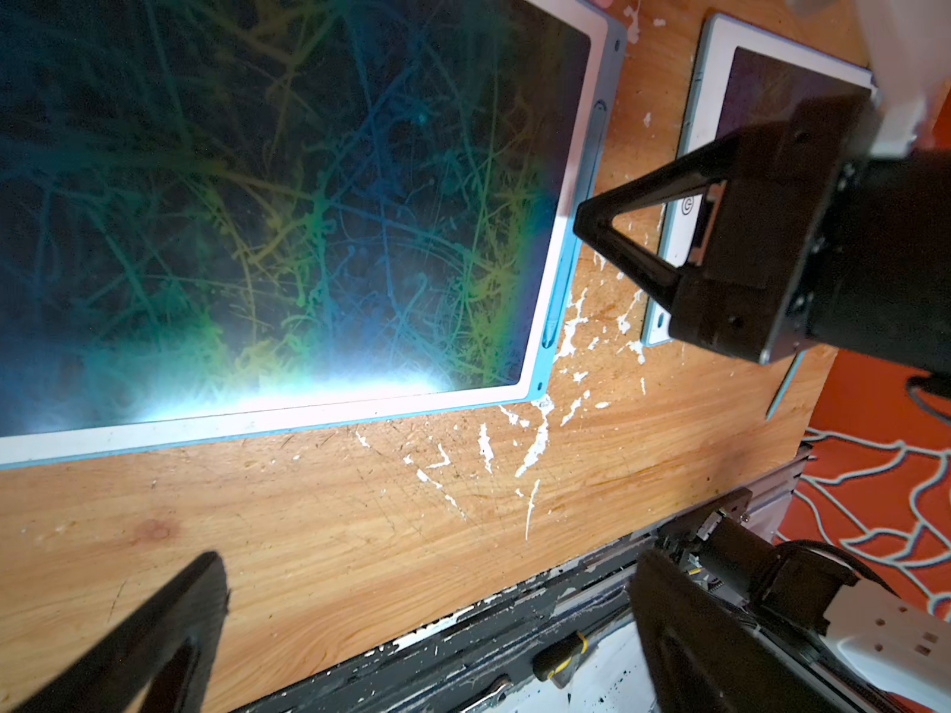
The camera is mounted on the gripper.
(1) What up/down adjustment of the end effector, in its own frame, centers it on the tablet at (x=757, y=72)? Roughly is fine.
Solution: 0.12m up
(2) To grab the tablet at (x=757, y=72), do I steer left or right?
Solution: Right
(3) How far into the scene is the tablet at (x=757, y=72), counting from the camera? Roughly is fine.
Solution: 0.26m
